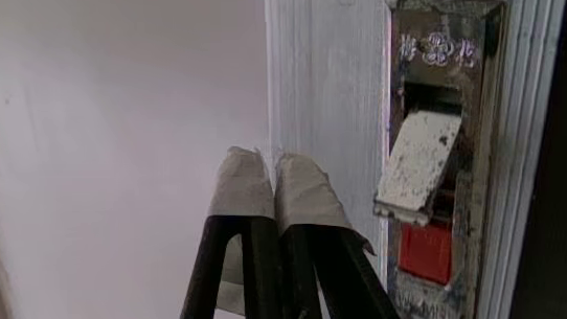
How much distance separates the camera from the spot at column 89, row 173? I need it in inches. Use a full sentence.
The range from the camera to the spot at column 89, row 173 is 25.1in.
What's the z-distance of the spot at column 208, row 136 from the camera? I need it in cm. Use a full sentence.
The camera sees the spot at column 208, row 136 at a depth of 52.5cm.
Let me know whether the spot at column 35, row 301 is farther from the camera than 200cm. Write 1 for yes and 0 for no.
0
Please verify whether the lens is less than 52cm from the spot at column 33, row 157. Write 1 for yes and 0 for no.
0
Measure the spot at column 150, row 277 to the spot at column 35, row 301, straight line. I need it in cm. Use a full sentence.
The segment joining the spot at column 150, row 277 and the spot at column 35, row 301 has a length of 26.5cm.
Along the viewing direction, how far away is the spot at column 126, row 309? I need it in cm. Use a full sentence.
The estimated depth of the spot at column 126, row 309 from the camera is 70.4cm.
